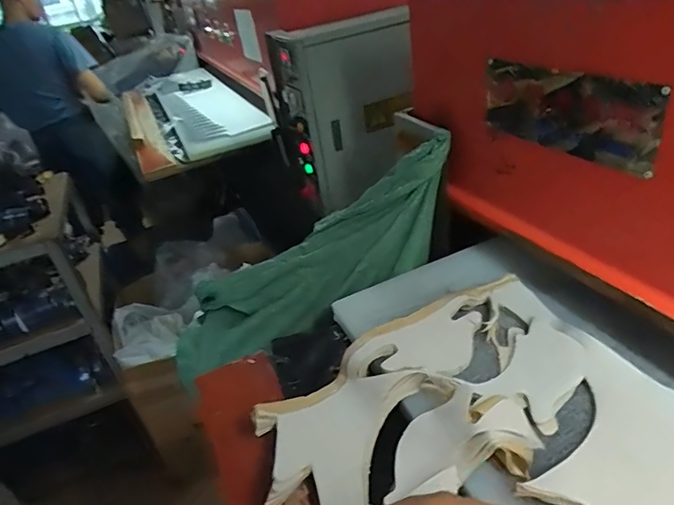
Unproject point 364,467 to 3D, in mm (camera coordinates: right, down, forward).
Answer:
(33, 264, 584)

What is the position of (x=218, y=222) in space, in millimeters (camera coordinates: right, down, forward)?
(-552, -139, 2221)

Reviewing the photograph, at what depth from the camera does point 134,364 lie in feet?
4.440

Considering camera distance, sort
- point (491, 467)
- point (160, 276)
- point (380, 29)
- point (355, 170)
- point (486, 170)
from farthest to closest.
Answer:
point (160, 276) > point (355, 170) > point (380, 29) > point (486, 170) > point (491, 467)

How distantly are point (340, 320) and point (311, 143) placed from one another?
2.186ft

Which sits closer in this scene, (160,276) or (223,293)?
(223,293)

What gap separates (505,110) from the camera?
0.711 metres

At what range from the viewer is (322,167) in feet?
4.487

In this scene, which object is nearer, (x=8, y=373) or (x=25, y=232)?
(x=25, y=232)

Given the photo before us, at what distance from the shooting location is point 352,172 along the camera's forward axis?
1393mm

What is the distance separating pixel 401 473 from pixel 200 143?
1.357 m

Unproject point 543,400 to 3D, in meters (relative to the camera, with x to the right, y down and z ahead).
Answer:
(0.246, 0.176, 0.567)

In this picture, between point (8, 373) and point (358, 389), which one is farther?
point (8, 373)

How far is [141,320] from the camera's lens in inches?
61.46

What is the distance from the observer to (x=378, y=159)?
137.0 cm

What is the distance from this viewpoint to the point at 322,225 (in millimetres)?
947

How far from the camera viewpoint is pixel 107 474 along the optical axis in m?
1.691

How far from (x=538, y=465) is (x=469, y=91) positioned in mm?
539

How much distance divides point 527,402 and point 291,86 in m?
0.968

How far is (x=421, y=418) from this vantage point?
56.2cm

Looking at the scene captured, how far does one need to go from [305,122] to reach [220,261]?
29.38 inches

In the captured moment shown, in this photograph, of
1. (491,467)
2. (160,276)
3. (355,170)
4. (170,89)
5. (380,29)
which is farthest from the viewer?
(170,89)

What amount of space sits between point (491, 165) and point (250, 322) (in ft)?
1.754
